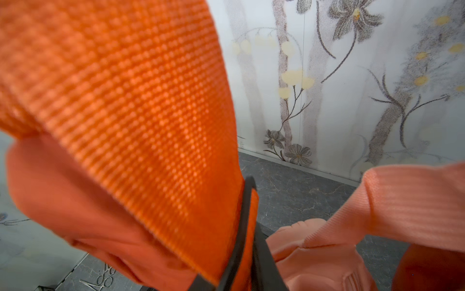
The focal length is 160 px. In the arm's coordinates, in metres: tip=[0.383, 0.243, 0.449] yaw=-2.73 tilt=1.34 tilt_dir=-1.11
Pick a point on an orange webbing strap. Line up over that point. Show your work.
Orange webbing strap: pixel (144, 55)
Spot straight below the gripper: below the picture
Offset right in the picture: about -0.006 m
Offset up in the picture: about 0.011 m
Picture right, in the arm's axes = (cos(yaw), sin(yaw)) = (cos(-2.73), sin(-2.73)) = (-0.916, -0.400)
Picture up, in the arm's axes = (-sin(yaw), cos(yaw)) = (0.400, -0.916)
Move = offset right * picture right + offset up * picture up = -0.006 * (-0.916, -0.400) + 0.011 * (0.400, -0.916) = (0.010, -0.008) m
Target = tip + move = (0.383, 0.243) + (0.010, -0.008) = (0.393, 0.235) m
Distance to move = sqrt(0.010^2 + (-0.008)^2) = 0.013 m
Lined up already (within 0.02 m)? 0.013 < 0.02, so yes
